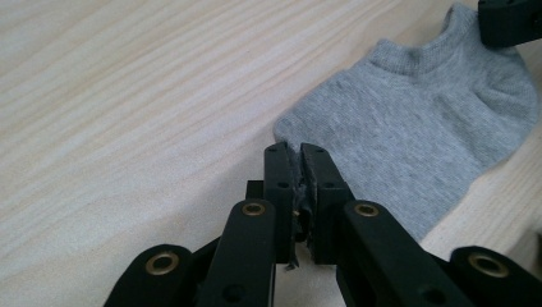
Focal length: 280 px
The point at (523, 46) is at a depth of 168 mm.
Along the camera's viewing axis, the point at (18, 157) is 118 mm out.
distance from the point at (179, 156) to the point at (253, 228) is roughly 72 mm
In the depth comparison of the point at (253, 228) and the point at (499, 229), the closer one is the point at (253, 228).
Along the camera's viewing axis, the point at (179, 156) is 124 mm out.
